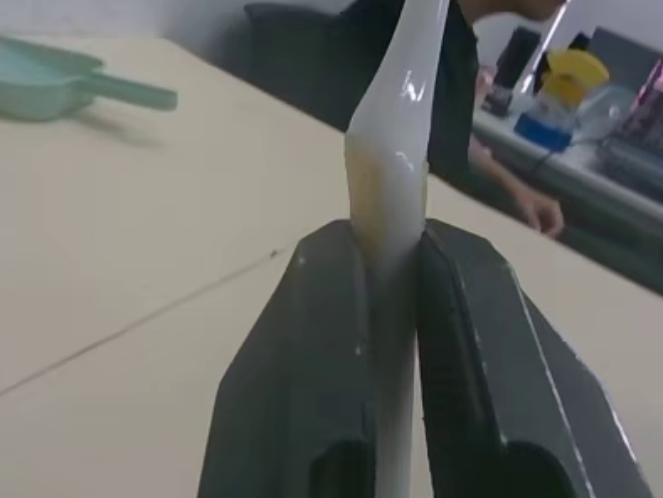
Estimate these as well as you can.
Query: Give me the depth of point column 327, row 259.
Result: The photo places point column 327, row 259 at a depth of 8 cm.
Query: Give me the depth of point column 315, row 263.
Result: The photo places point column 315, row 263 at a depth of 8 cm.
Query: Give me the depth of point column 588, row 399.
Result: The photo places point column 588, row 399 at a depth of 6 cm.
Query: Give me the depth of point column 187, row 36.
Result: The photo places point column 187, row 36 at a depth of 89 cm.
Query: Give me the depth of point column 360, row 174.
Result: The photo places point column 360, row 174 at a depth of 9 cm.
